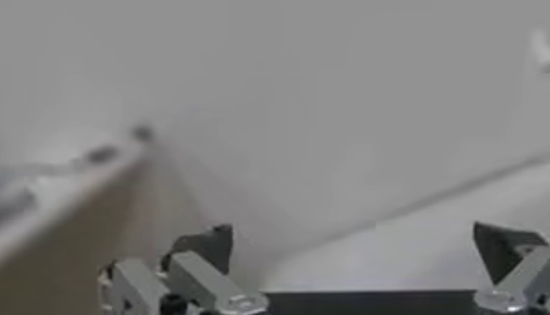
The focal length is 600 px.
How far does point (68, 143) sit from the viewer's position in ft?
2.684

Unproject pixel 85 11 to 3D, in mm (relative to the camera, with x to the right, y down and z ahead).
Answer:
(-234, -181, 751)

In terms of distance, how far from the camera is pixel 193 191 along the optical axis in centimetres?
78.9

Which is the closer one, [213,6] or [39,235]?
[213,6]

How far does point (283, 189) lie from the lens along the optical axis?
754 millimetres

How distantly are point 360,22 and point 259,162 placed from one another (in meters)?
0.212

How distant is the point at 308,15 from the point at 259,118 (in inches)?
5.48

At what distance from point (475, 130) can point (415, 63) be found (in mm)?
103

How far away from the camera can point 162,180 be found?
79.6cm

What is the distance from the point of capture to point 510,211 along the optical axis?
0.586m

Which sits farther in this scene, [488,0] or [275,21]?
[275,21]

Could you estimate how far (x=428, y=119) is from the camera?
67.8cm

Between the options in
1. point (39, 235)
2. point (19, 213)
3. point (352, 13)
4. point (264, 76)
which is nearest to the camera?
point (19, 213)

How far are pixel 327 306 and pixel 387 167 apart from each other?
21.46 inches

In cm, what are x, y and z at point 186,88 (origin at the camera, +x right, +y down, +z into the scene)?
(-10.8, -8.6, 74.7)

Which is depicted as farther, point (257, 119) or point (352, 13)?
point (257, 119)

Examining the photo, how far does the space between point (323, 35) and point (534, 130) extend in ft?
0.851

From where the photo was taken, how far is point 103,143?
0.803 metres

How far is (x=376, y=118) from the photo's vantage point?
694 mm

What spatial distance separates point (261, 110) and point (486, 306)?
23.02 inches

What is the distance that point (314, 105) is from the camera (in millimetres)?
710

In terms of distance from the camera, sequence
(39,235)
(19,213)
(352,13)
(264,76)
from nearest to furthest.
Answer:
1. (19,213)
2. (352,13)
3. (264,76)
4. (39,235)

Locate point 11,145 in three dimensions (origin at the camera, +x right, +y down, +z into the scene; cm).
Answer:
(-35.3, -1.8, 84.2)
